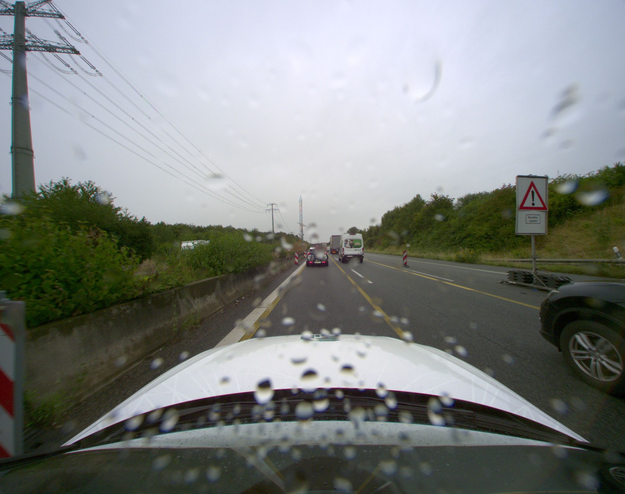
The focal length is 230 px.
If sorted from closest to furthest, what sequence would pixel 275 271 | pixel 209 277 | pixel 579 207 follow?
pixel 209 277 < pixel 275 271 < pixel 579 207

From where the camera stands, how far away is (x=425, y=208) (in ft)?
151

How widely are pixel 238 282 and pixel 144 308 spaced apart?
3924 millimetres

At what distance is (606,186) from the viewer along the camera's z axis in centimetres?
1963

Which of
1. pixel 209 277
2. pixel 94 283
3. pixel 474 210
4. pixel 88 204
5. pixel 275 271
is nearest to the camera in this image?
pixel 94 283

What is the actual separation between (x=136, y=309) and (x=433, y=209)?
43.6 meters

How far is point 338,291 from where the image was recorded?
8.10 meters

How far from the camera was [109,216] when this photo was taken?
25.3 metres

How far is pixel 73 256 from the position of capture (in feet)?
8.58

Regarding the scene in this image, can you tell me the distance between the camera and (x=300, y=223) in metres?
48.9

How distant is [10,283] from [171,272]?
233 centimetres

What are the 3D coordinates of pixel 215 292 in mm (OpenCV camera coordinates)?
(-2530, 1155, 5821)

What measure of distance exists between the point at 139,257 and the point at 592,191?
30991 mm

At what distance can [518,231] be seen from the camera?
8.03 meters

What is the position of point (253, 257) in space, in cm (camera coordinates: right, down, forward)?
(-238, 44, 879)

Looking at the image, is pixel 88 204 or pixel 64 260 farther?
pixel 88 204

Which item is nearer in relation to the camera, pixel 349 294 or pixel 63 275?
pixel 63 275

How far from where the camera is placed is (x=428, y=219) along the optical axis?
1560 inches

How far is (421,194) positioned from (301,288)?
4894 cm

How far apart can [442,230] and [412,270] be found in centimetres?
2268

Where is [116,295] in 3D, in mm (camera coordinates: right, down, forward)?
(-2606, 636, 3038)

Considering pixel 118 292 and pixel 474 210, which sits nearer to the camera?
pixel 118 292

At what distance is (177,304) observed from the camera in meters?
4.11
